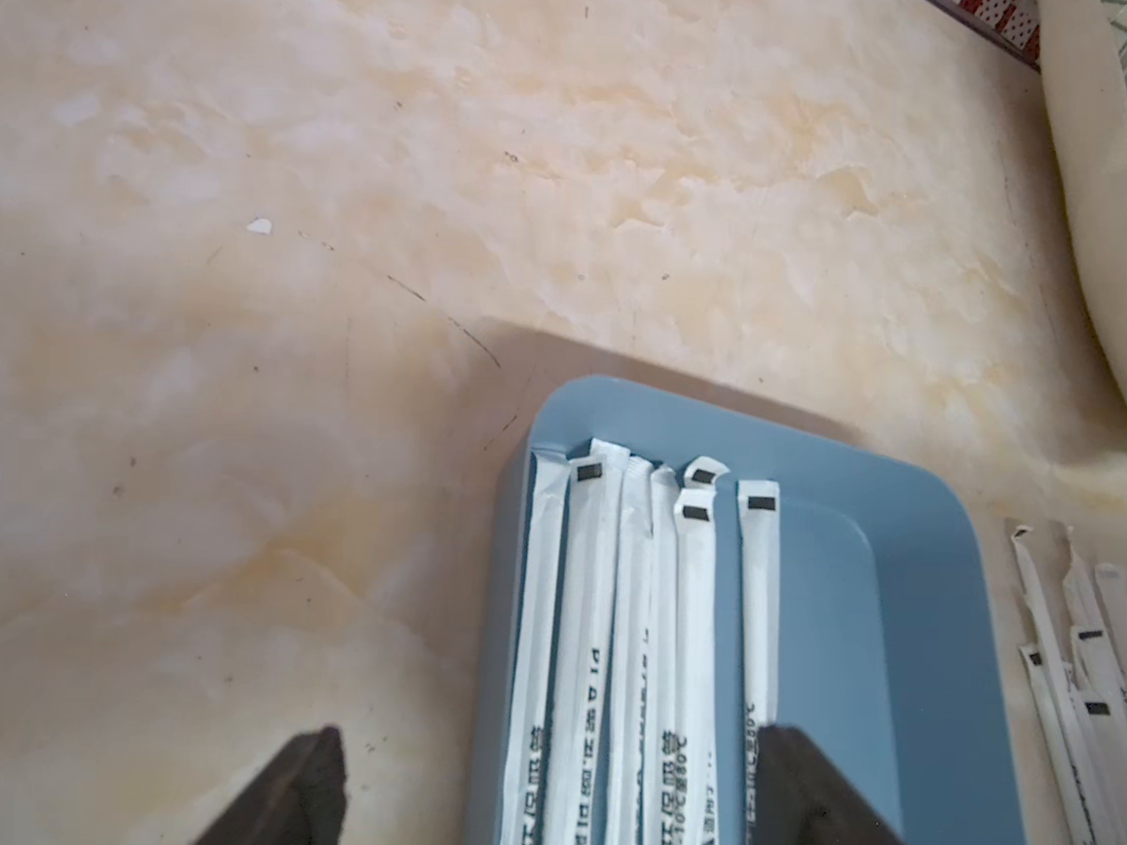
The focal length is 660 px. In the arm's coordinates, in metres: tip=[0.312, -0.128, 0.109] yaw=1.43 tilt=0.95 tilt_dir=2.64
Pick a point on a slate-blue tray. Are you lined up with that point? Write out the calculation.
Slate-blue tray: at (887, 633)
Spot straight below the gripper: (382, 728)
Gap right in the image ≈ 0.196 m
Gap up in the image ≈ 0.027 m
Image right, in the arm's axes = (cos(yaw), sin(yaw)) = (cos(1.43), sin(1.43)) = (0.140, 0.990)
Image up, in the arm's axes = (-sin(yaw), cos(yaw)) = (-0.990, 0.140)
Move = gap right × image right + gap up × image up = 0.196 × (0.140, 0.990) + 0.027 × (-0.990, 0.140) = (0.001, 0.198) m
Target = tip + move = (0.312, -0.128) + (0.001, 0.198) = (0.313, 0.070) m
Length of the move = √(0.001² + 0.198²) = 0.198 m
Lined up (within 0.02 m)? 0.198 ≥ 0.02, so no
